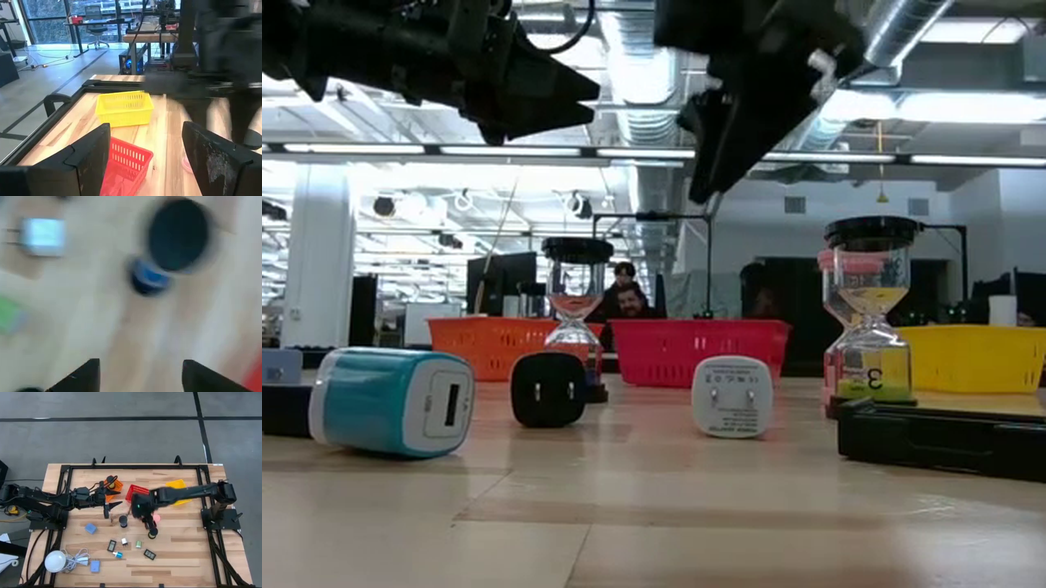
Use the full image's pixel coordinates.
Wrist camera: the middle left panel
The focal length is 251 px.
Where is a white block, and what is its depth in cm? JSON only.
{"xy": [42, 234], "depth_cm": 21.5}
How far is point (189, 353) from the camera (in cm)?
24.7
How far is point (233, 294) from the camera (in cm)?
25.3
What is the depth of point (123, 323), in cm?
24.5
